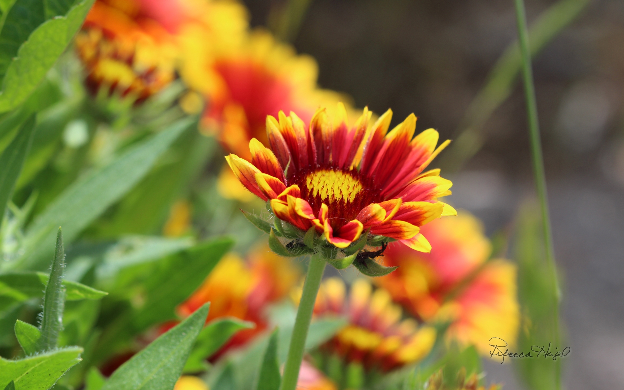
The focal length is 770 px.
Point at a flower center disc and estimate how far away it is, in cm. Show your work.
Pixel: (333, 185)
Edge pixels: (305, 181), (361, 189)
Size in pixels = sqrt((361 - 305)^2 + (189 - 181)^2) = 57 px
Real size: about 1.5 cm
Distance = focal length * real size / size in pixels = 770 * 1.5 / 57 = 20.3 cm
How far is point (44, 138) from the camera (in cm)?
28.4
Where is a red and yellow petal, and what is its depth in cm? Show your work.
Pixel: (374, 141)
Edge pixels: (362, 172), (389, 109)
Size in pixels = sqrt((389 - 362)^2 + (172 - 109)^2) = 69 px
Real size: about 1.8 cm
Distance = focal length * real size / size in pixels = 770 * 1.8 / 69 = 20.1 cm
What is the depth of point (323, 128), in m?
0.210
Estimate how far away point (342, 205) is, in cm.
20.3
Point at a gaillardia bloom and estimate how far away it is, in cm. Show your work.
Pixel: (347, 176)
Edge pixels: (226, 158), (448, 193)
Size in pixels = sqrt((448 - 226)^2 + (193 - 158)^2) = 225 px
Real size: about 5.9 cm
Distance = focal length * real size / size in pixels = 770 * 5.9 / 225 = 20.2 cm
